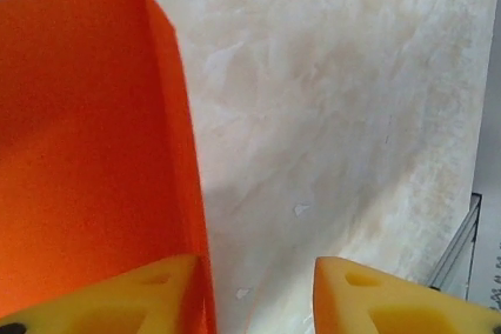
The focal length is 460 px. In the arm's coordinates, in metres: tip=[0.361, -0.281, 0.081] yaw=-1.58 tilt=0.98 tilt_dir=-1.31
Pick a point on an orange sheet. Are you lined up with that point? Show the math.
Orange sheet: pixel (41, 161)
Where the gripper would land if it went straight down: (80, 203)
Error right in the image: about -0.009 m
Error up in the image: about 0.015 m
Image right, in the arm's axes = (cos(yaw), sin(yaw)) = (cos(-1.58), sin(-1.58)) = (-0.009, -1.000)
Image up, in the arm's axes = (-sin(yaw), cos(yaw)) = (1.000, -0.009)
Move = error right * image right + error up * image up = -0.009 * (-0.009, -1.000) + 0.015 * (1.000, -0.009) = (0.015, 0.009) m
Target = tip + move = (0.361, -0.281) + (0.015, 0.009) = (0.376, -0.272) m
Length of the move = sqrt(0.015^2 + 0.009^2) = 0.017 m
Lined up (within 0.02 m)? 0.017 < 0.02, so yes
